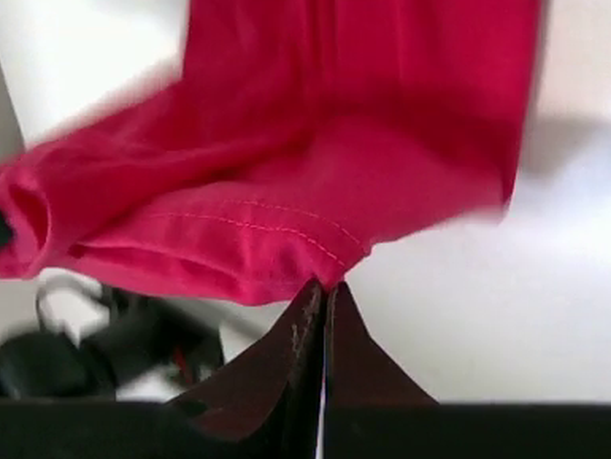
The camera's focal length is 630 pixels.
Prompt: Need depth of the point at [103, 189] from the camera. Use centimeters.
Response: 21.7 cm

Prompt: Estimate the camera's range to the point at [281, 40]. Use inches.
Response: 11.4 in

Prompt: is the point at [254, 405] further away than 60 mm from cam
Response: yes

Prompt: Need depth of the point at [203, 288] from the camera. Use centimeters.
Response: 19.2 cm

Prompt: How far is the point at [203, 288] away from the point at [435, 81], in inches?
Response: 5.0 in

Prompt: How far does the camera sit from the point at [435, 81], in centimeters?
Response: 24.9 cm

